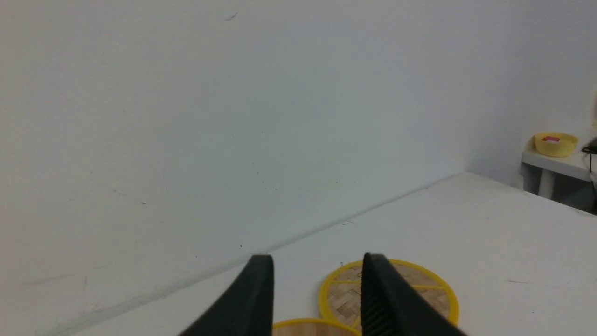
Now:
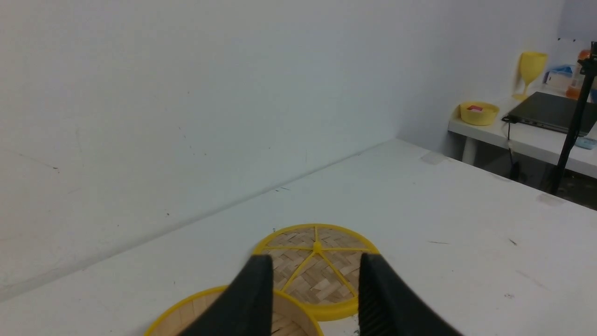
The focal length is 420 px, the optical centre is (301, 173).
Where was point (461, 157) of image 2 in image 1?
[537, 191]
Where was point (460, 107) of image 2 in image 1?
[534, 138]
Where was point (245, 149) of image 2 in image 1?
[312, 183]
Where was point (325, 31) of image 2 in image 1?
[391, 68]
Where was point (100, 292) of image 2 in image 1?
[179, 320]
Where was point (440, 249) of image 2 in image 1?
[519, 290]
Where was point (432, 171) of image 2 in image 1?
[506, 206]
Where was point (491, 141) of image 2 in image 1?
[570, 173]
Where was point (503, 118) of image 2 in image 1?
[583, 149]
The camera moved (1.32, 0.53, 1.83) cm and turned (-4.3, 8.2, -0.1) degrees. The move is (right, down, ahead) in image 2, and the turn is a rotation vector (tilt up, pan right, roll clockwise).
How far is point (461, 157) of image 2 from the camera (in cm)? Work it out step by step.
In image 1: (537, 191)
Lens distortion: small
Corrected for the turn = (537, 191) rotated by (4.3, -8.2, 0.1) degrees = (463, 160)
Parallax in y = 160 − 157 = 3 px, too small to triangulate
Depth by eye ≈ 150.5 cm
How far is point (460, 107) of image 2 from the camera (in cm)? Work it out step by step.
In image 1: (534, 138)
Lens distortion: small
Corrected for the turn = (534, 138) rotated by (4.3, -8.2, 0.1) degrees = (462, 110)
Parallax in y = 110 − 107 = 3 px, too small to triangulate
Depth by eye ≈ 134.1 cm
